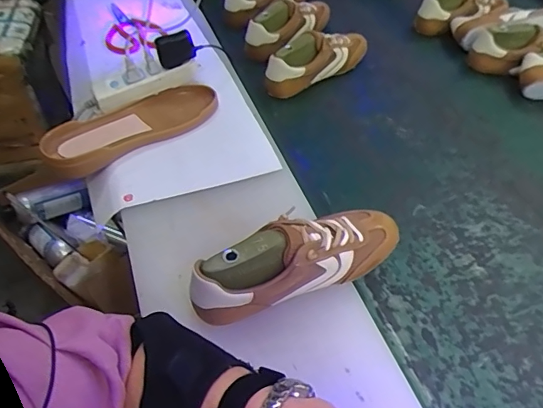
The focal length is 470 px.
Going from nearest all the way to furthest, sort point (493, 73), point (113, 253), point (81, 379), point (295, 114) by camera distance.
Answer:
point (81, 379) < point (295, 114) < point (493, 73) < point (113, 253)

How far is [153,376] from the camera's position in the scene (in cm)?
33.8

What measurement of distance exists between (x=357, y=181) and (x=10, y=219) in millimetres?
980

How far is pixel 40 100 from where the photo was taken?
1199 mm

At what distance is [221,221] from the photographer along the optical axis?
0.63 meters

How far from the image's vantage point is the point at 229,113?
2.477 feet

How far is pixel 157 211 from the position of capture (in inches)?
24.45

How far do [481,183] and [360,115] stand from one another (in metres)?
0.24

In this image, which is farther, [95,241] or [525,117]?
[95,241]

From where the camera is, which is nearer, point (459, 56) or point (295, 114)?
point (295, 114)

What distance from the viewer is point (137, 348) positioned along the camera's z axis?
1.194 feet

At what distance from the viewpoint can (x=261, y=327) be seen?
20.24 inches

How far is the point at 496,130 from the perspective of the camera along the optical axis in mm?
863

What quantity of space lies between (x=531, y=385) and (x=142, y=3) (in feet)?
3.26

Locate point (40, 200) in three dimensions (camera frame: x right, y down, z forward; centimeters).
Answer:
(-62.2, -0.9, 126.5)

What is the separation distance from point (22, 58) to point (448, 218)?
1001 mm

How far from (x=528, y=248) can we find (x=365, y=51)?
1.693 ft

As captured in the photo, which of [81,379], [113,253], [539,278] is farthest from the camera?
[113,253]

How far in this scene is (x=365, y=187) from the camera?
29.03 inches

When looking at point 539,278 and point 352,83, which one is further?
point 352,83

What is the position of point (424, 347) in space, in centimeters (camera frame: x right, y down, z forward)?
(18.0, 16.8, 55.1)

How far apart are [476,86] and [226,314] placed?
74.1 cm

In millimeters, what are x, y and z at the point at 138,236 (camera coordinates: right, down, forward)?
(-171, 42, 603)
